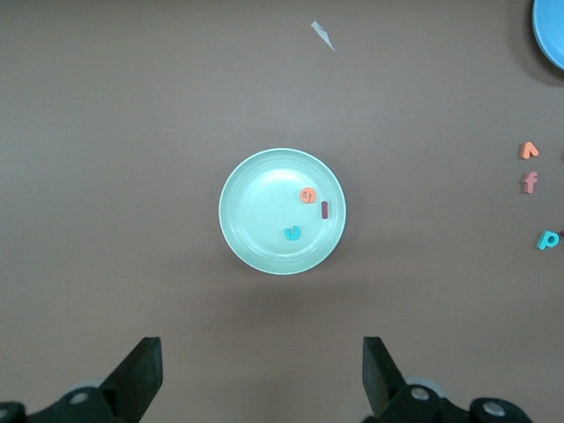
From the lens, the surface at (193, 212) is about 56 centimeters away.
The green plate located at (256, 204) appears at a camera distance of 55 centimeters.
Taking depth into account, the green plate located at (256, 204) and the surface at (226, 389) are 33 centimeters apart.
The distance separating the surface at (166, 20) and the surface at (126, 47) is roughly 8 centimeters.
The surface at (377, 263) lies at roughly 56 centimeters from the camera.
